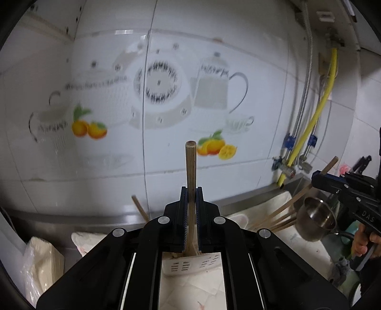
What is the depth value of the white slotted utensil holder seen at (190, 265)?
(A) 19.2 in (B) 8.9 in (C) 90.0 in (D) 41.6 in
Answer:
B
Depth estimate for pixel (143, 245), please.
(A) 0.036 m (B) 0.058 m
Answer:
B
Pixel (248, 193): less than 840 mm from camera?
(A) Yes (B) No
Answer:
A
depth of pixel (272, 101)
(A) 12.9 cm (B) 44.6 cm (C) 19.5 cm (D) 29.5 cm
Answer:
D
